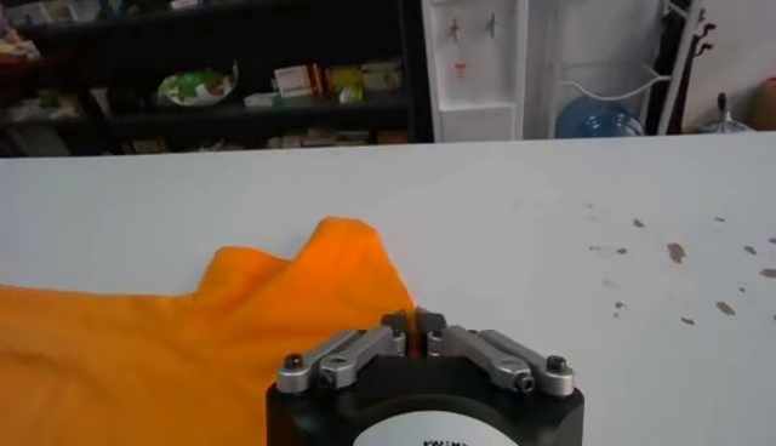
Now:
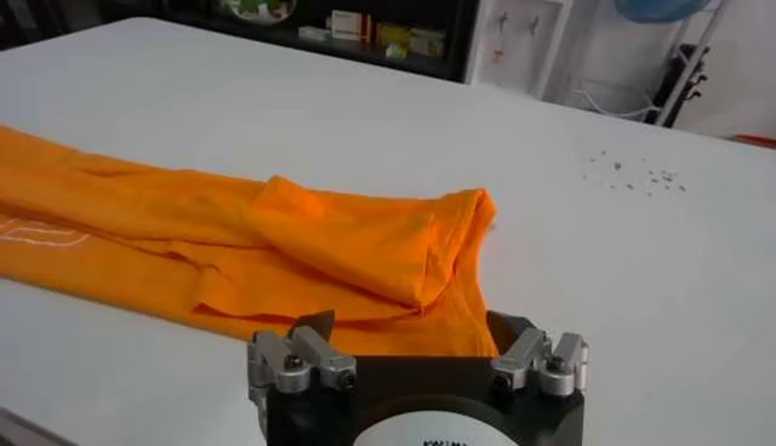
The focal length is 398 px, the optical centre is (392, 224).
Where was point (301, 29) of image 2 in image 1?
[247, 99]
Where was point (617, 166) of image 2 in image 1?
[679, 255]
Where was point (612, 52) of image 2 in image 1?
[592, 28]
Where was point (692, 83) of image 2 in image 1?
[698, 36]
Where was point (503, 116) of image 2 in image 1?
[446, 193]
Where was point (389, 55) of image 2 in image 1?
[344, 101]
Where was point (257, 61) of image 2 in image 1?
[85, 191]
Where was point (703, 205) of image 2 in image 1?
out of view
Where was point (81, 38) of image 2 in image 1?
out of view
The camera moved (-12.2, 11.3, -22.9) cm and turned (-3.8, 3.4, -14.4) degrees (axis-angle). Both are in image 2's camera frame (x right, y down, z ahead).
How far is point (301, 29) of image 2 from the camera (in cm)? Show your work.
In image 1: (247, 99)
Lens distortion: small
With the camera's turn undone = (247, 99) rotated by (3.8, -3.4, 14.4) degrees = (257, 29)
Shift in x = 257 − 301 = -44 px
Pixels from centre = 257 − 392 = -135 px
Depth = (focal length × move right − pixels from centre × move ahead) / shift = (398 × (-12.2) − (-135) × (-22.9)) / (-44) = (-4855.6 − 3091.5) / (-44) = -7947.1 / (-44) = 180.6 cm
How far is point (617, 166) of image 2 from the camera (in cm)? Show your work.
In image 1: (679, 255)
Lens distortion: small
With the camera's turn undone = (679, 255) rotated by (3.8, -3.4, 14.4) degrees = (630, 292)
Shift in y = 292 − 166 = 126 px
Pixels from centre = 292 − 224 = 68 px
Depth = (focal length × move down − pixels from centre × move ahead) / shift = (398 × 11.3 − 68 × (-22.9)) / 126 = (4497.4 − (-1557.2)) / 126 = 6054.6 / 126 = 48.1 cm
